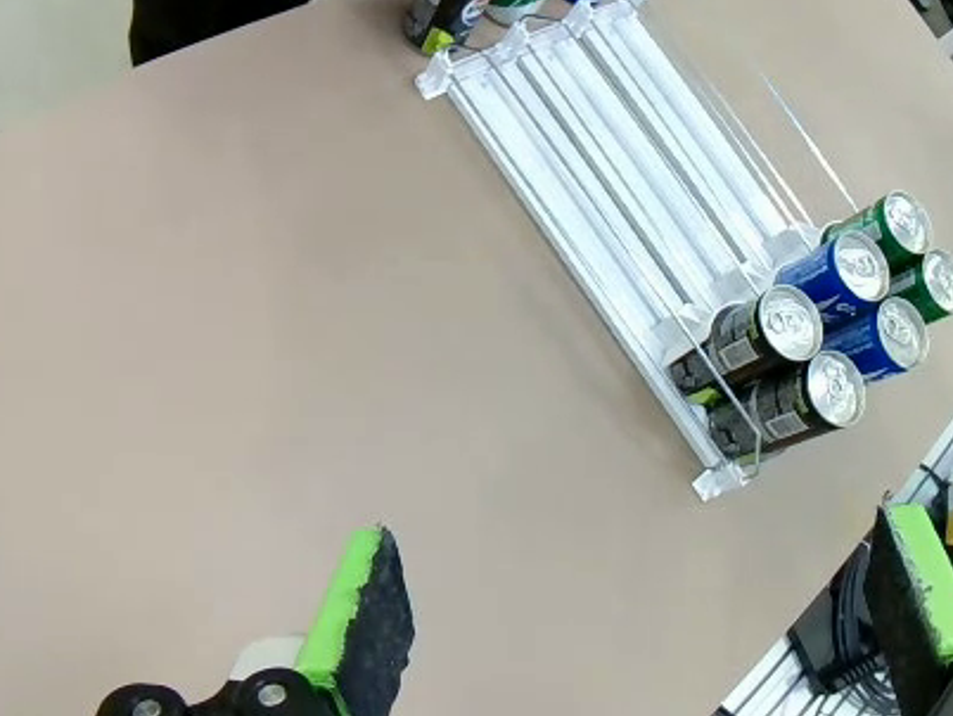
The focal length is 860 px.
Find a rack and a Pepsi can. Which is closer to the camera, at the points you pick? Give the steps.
Rack: at (634, 164), depth ≈ 68.3 cm
Pepsi can: at (845, 278), depth ≈ 55.5 cm
Compare the depths: 55.5 < 68.3
Closer: Pepsi can
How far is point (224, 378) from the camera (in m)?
0.489
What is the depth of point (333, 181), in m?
0.566
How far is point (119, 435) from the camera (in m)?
0.448
